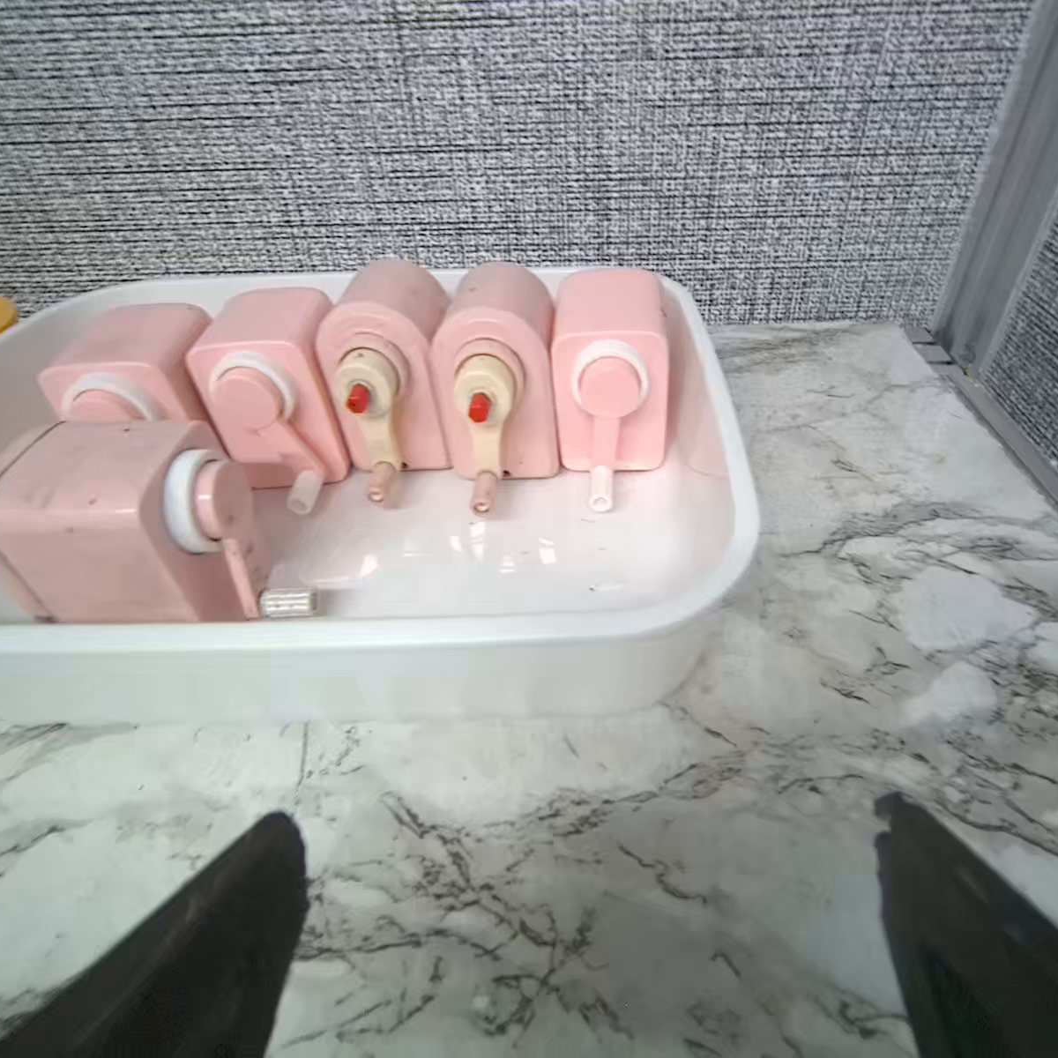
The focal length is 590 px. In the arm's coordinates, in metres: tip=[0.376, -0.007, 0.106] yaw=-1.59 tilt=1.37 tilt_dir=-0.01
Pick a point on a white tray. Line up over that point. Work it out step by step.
White tray: at (512, 637)
Spot straight below the gripper: (602, 1029)
Gap right in the picture ≈ -0.022 m
Gap up in the picture ≈ 0.061 m
Picture right, in the arm's axes = (cos(yaw), sin(yaw)) = (cos(-1.59), sin(-1.59)) = (-0.019, -1.000)
Picture up, in the arm's axes = (-sin(yaw), cos(yaw)) = (1.000, -0.019)
Move = gap right * picture right + gap up * picture up = -0.022 * (-0.019, -1.000) + 0.061 * (1.000, -0.019) = (0.061, 0.021) m
Target = tip + move = (0.376, -0.007) + (0.061, 0.021) = (0.437, 0.014) m
Length of the move = sqrt(0.061^2 + 0.021^2) = 0.065 m
Lined up before the move (within 0.02 m)? 0.065 >= 0.02, so no
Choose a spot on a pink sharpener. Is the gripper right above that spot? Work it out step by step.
Pink sharpener: at (107, 516)
Spot straight below the gripper: (602, 1029)
Gap right in the picture ≈ -0.157 m
Gap up in the picture ≈ 0.104 m
Picture right, in the arm's axes = (cos(yaw), sin(yaw)) = (cos(-1.59), sin(-1.59)) = (-0.019, -1.000)
Picture up, in the arm's axes = (-sin(yaw), cos(yaw)) = (1.000, -0.019)
Move = gap right * picture right + gap up * picture up = -0.157 * (-0.019, -1.000) + 0.104 * (1.000, -0.019) = (0.107, 0.155) m
Target = tip + move = (0.376, -0.007) + (0.107, 0.155) = (0.483, 0.148) m
Length of the move = sqrt(0.107^2 + 0.155^2) = 0.188 m
Lined up (within 0.02 m)? 0.188 >= 0.02, so no
